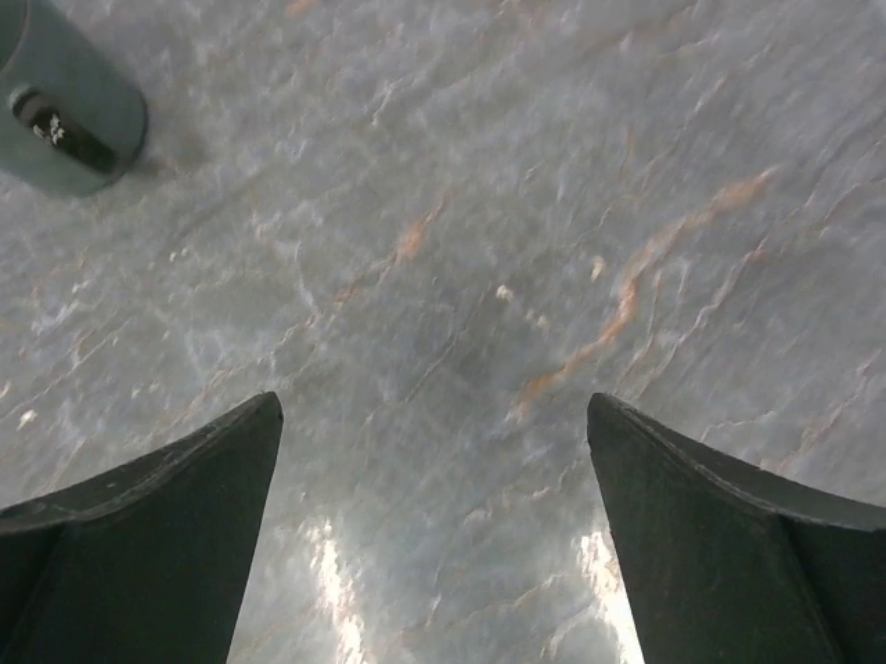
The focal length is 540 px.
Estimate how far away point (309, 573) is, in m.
0.26
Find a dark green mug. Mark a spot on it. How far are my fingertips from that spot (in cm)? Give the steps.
Where the fingertips would meet: pixel (433, 408), depth: about 14.9 cm
Dark green mug: pixel (72, 116), depth: about 26.3 cm
Forward = object depth - fingertip depth = 26.3 - 14.9 = 11.4 cm
Right of the fingertips: about -17.9 cm
Down from the fingertips: about -12.7 cm
Straight-line distance = sqrt(forward^2 + right^2 + down^2) = sqrt(11.4^2 + (-17.9)^2 + (-12.7)^2) = 24.7 cm
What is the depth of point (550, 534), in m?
0.24
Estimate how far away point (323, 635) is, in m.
0.25
